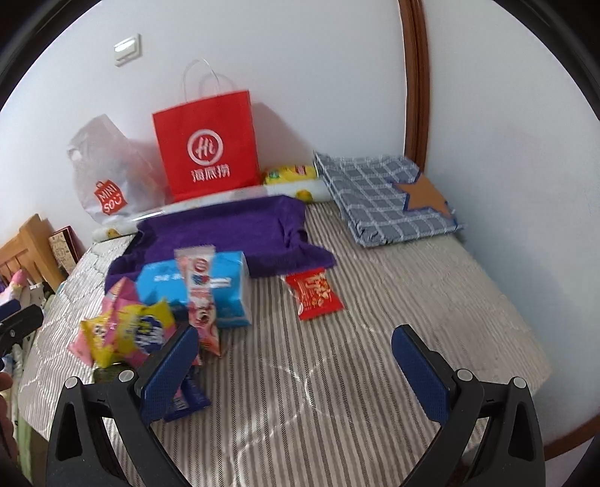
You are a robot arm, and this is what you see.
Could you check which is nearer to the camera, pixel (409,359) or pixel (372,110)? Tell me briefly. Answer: Between pixel (409,359) and pixel (372,110), the one closer to the camera is pixel (409,359).
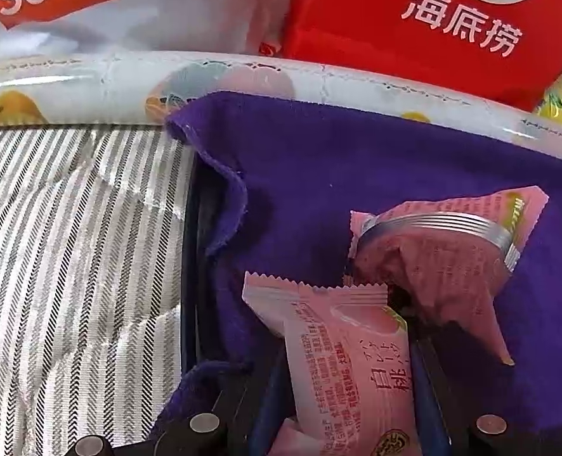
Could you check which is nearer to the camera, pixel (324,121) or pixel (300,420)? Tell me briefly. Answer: Between pixel (324,121) and pixel (300,420), the one closer to the camera is pixel (300,420).
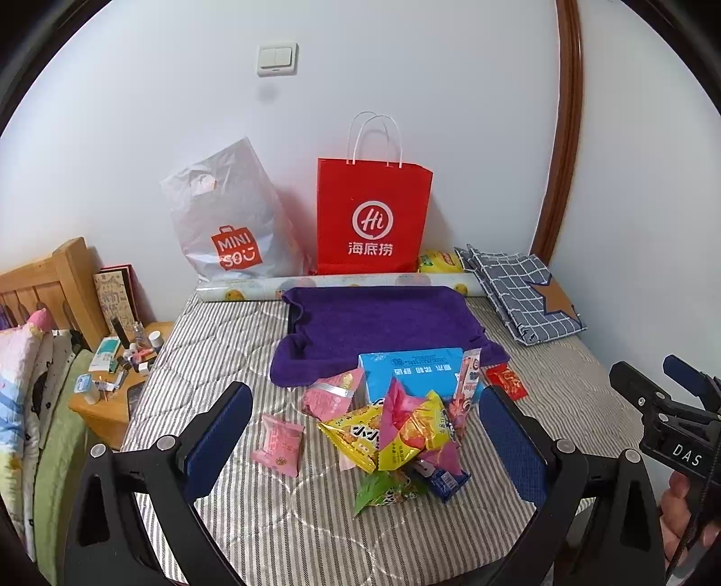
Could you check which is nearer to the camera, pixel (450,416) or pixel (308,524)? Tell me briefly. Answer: Between pixel (450,416) and pixel (308,524), the one closer to the camera is pixel (308,524).
